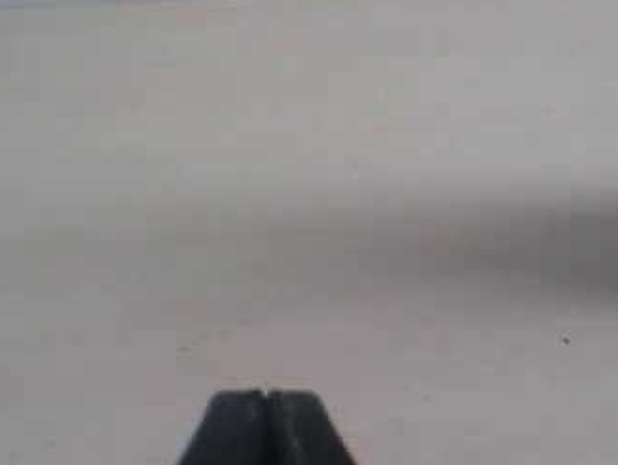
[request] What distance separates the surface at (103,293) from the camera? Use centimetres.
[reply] The depth is 40.3 centimetres.
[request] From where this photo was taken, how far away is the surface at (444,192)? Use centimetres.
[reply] Somewhere near 46.1 centimetres.
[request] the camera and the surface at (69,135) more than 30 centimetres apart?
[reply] yes
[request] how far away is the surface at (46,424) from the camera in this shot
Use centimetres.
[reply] 34.3 centimetres from the camera.
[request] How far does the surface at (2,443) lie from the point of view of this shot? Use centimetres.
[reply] It's about 33.7 centimetres away.
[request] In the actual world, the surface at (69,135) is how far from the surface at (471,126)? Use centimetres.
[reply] 22.1 centimetres or so.
